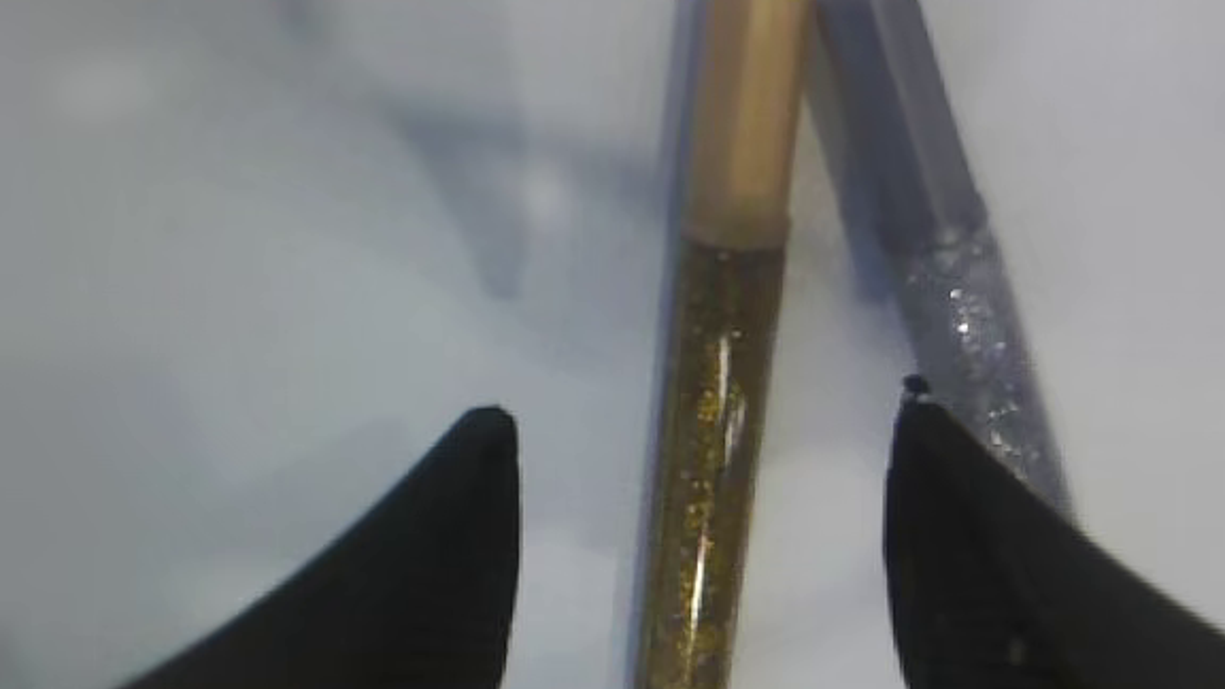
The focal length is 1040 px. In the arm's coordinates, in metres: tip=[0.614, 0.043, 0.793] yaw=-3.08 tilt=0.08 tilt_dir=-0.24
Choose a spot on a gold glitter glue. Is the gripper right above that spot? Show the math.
Gold glitter glue: at (724, 366)
Where the gripper would land: (709, 414)
Gap right in the picture ≈ 0.001 m
Gap up in the picture ≈ 0.007 m
Picture right, in the arm's axes = (cos(yaw), sin(yaw)) = (cos(-3.08), sin(-3.08)) = (-0.998, -0.062)
Picture up, in the arm's axes = (-sin(yaw), cos(yaw)) = (0.062, -0.998)
Move = gap right × picture right + gap up × picture up = 0.001 × (-0.998, -0.062) + 0.007 × (0.062, -0.998) = (-0.001, -0.007) m
Goal = tip + move = (0.614, 0.043) + (-0.001, -0.007) = (0.613, 0.036) m
Length of the move = √((-0.001)² + (-0.007)²) = 0.007 m
Lined up (within 0.02 m)? 0.007 < 0.02, so yes
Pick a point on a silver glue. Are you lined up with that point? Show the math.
Silver glue: at (917, 188)
Where the gripper would land: (709, 414)
Gap right in the picture ≈ 0.024 m
Gap up in the picture ≈ 0.031 m
Picture right, in the arm's axes = (cos(yaw), sin(yaw)) = (cos(-3.08), sin(-3.08)) = (-0.998, -0.062)
Picture up, in the arm's axes = (-sin(yaw), cos(yaw)) = (0.062, -0.998)
Move = gap right × picture right + gap up × picture up = 0.024 × (-0.998, -0.062) + 0.031 × (0.062, -0.998) = (-0.022, -0.032) m
Goal = tip + move = (0.614, 0.043) + (-0.022, -0.032) = (0.592, 0.011) m
Length of the move = √((-0.022)² + (-0.032)²) = 0.039 m
Lined up (within 0.02 m)? 0.039 ≥ 0.02, so no
